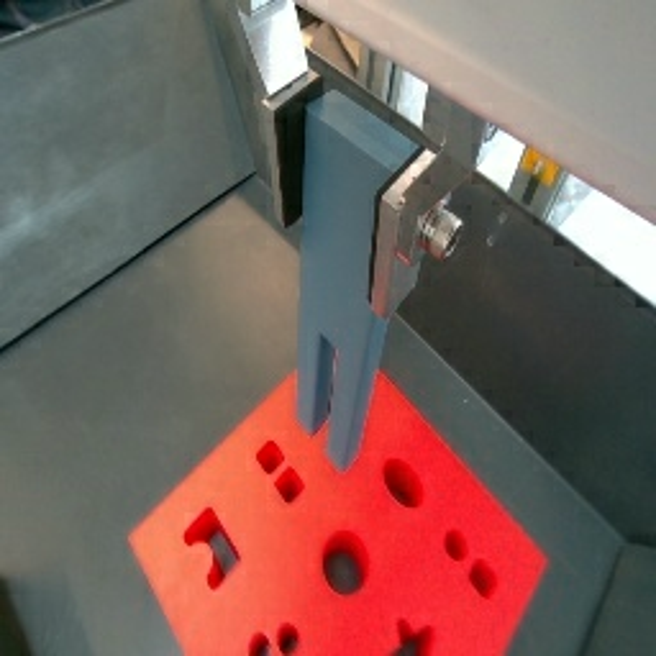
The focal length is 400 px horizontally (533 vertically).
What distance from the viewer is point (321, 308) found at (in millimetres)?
169

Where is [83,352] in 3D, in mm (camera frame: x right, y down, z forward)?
(-255, 20, 426)

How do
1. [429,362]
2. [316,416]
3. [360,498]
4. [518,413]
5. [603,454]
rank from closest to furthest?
1. [316,416]
2. [360,498]
3. [603,454]
4. [518,413]
5. [429,362]

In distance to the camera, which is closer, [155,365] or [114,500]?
[114,500]

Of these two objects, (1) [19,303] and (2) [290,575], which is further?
(1) [19,303]

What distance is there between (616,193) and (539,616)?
14.29 inches

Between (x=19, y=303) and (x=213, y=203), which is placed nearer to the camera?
(x=19, y=303)

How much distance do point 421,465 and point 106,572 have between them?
27.3 centimetres

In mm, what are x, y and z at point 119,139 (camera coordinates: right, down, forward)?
(-241, -169, 475)

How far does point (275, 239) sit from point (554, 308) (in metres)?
0.321

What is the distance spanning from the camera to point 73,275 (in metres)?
0.450

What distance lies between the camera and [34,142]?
432 millimetres

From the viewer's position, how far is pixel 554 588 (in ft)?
1.131

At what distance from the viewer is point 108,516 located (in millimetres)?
352

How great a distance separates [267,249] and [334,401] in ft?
1.114

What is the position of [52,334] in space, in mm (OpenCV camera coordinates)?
(-293, 5, 433)

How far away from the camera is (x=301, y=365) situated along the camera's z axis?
203 mm

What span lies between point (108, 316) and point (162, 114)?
0.668 feet

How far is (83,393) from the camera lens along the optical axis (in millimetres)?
404

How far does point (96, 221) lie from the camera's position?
1.517 ft

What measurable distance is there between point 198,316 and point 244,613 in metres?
0.254

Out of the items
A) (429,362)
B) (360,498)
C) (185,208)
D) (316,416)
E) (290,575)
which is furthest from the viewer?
(185,208)

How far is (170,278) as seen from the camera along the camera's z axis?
47.9 centimetres
